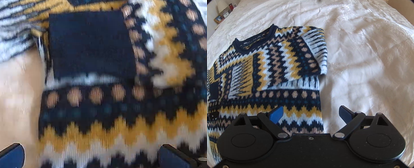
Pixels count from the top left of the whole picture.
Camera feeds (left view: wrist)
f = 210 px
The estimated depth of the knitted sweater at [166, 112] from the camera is 149 millimetres.
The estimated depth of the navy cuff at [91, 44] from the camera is 170 millimetres.
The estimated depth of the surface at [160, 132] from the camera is 145 millimetres.
